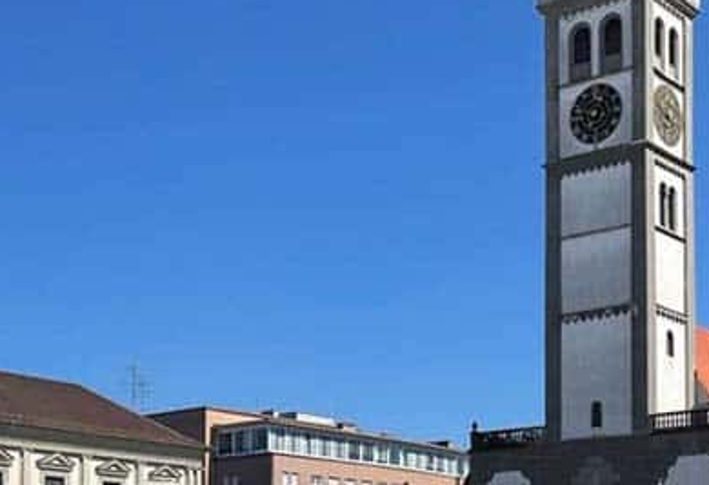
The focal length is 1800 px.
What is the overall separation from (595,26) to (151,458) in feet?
76.6

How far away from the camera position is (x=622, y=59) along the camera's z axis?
6300 centimetres

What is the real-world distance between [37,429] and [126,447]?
14.9 feet

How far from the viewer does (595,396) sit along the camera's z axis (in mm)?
61785

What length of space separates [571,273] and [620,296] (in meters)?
2.43

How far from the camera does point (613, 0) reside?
210 feet

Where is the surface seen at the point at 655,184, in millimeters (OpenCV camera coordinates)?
(10388, -1999, 61489)

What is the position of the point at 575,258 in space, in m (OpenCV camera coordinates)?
(7.74, 0.58, 62.69)

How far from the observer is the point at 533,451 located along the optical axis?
6381cm

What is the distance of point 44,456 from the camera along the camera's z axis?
65.2 metres

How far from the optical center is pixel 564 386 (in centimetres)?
6277

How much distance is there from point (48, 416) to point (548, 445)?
712 inches

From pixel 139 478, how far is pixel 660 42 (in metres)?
24.9

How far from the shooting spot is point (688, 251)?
206 feet

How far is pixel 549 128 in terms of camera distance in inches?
2545

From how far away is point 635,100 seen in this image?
204 ft

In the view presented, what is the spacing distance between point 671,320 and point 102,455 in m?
21.5

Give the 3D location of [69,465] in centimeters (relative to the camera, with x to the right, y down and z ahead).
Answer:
(-1013, 799, 6603)
